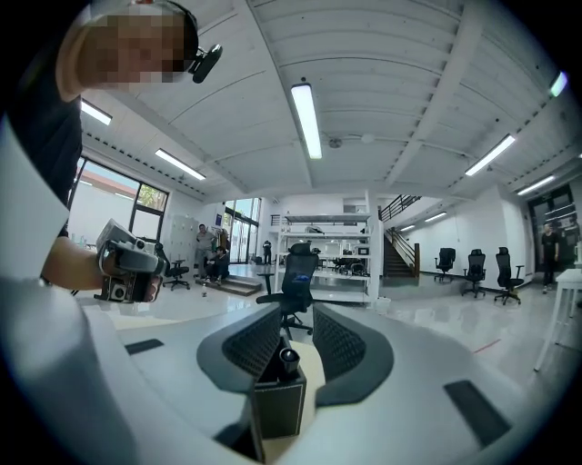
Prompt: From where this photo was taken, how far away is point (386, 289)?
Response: roughly 3.14 meters

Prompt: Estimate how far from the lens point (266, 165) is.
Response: roughly 2.77 meters

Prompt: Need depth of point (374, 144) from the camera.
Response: roughly 1.91 meters

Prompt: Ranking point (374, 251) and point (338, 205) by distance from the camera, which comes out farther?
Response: point (338, 205)

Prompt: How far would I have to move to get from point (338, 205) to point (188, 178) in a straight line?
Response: roughly 4.83 meters

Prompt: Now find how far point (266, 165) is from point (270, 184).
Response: roughly 0.86 meters

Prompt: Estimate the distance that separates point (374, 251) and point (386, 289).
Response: roughly 1.49 meters

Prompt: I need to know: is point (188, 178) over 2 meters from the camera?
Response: yes

